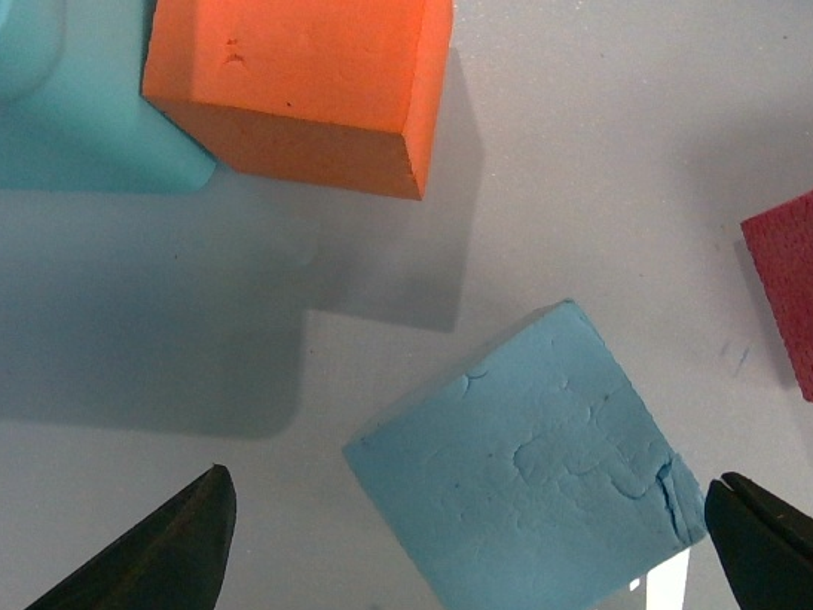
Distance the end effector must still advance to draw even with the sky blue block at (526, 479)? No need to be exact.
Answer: approx. 0.02 m
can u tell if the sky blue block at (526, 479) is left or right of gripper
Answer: right
